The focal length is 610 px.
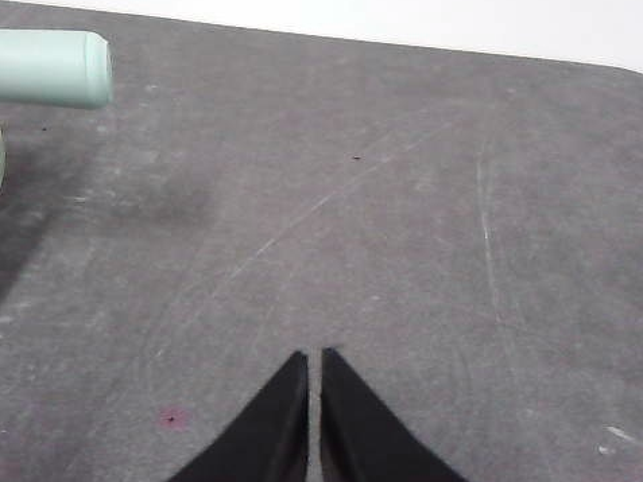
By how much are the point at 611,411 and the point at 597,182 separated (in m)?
0.244

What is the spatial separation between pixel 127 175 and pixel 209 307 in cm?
13.9

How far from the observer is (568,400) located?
0.950 feet

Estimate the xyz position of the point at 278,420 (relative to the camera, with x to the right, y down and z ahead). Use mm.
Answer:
(-6, 27, 92)

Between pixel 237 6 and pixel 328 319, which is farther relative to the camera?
pixel 237 6

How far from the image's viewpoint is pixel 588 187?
0.469 metres

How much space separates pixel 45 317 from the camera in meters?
0.287

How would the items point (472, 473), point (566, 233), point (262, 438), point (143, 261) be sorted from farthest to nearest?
1. point (566, 233)
2. point (143, 261)
3. point (472, 473)
4. point (262, 438)

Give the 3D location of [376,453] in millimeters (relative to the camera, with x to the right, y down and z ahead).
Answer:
(7, 29, 83)

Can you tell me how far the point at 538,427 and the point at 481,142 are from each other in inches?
11.65

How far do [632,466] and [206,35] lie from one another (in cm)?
55.9

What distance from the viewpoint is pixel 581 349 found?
1.048 ft

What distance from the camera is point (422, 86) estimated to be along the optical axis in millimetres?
605

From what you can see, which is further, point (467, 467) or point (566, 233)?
point (566, 233)

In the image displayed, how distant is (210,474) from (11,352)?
8.91 inches

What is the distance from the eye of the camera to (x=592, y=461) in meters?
0.263

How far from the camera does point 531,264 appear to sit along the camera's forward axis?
376 mm

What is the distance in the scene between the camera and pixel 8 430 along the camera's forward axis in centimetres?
23.7

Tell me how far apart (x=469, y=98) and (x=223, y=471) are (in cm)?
56.3

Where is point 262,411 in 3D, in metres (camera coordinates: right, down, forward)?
(-0.009, 0.026, 0.095)

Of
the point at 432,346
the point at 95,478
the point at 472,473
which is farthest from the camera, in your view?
the point at 432,346

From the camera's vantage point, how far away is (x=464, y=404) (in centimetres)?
27.9

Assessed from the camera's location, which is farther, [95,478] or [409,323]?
[409,323]
